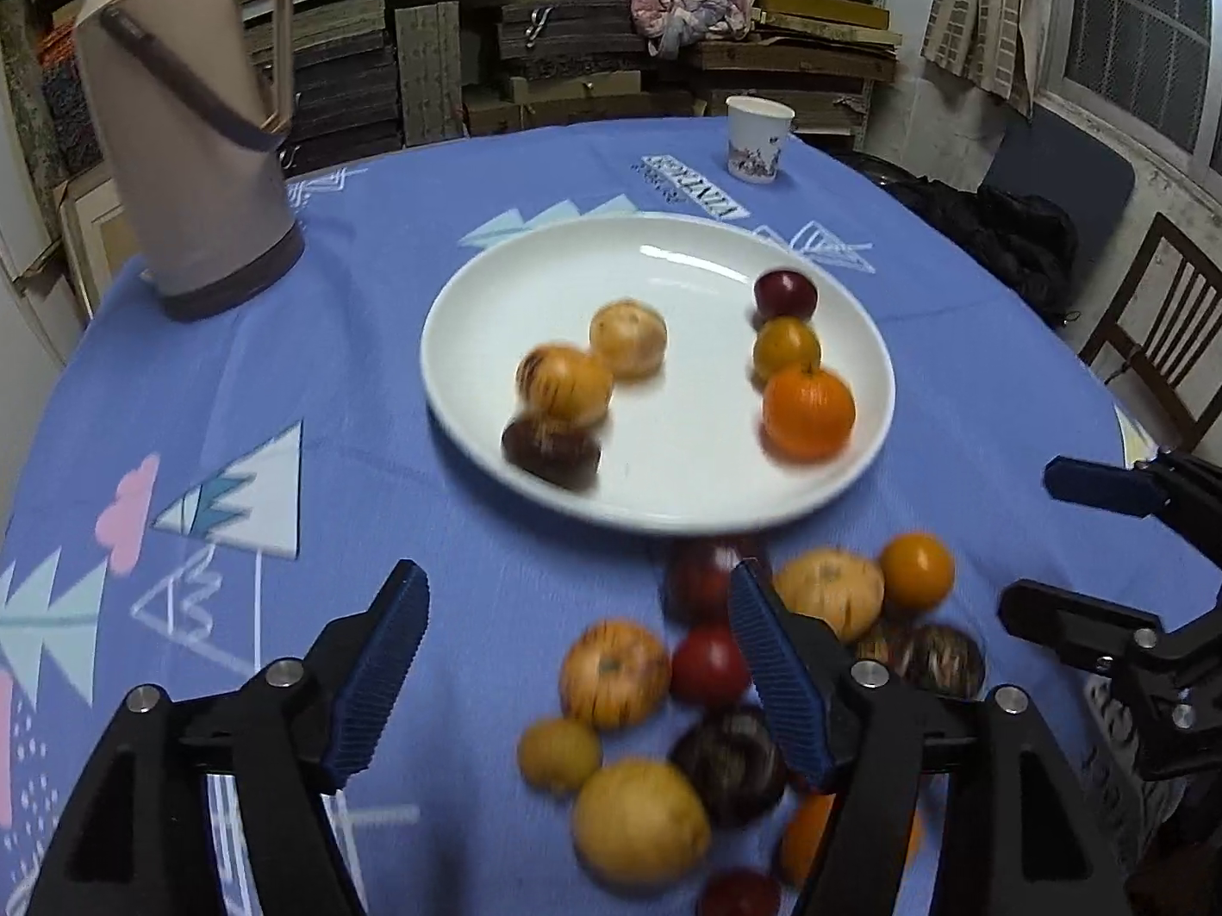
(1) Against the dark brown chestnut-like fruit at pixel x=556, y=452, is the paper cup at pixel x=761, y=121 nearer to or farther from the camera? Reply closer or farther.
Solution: farther
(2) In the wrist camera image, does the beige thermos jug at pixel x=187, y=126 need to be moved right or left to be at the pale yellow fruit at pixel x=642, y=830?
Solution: right
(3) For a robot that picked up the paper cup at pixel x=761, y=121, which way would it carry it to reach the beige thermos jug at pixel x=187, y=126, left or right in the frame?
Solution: left
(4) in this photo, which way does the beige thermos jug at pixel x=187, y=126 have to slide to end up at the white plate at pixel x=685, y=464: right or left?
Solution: right
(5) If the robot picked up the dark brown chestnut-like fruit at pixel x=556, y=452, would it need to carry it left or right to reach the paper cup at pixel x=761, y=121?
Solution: right
